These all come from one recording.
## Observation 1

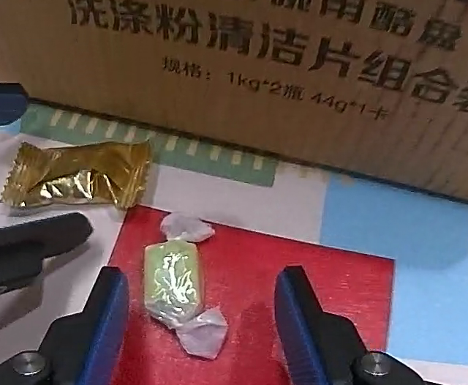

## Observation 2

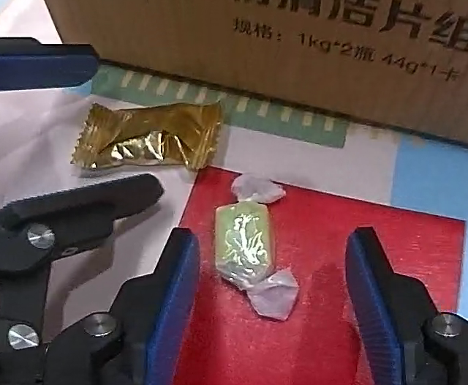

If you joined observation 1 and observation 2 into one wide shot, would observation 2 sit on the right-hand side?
no

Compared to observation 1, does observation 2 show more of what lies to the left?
yes

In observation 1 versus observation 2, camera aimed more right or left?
right

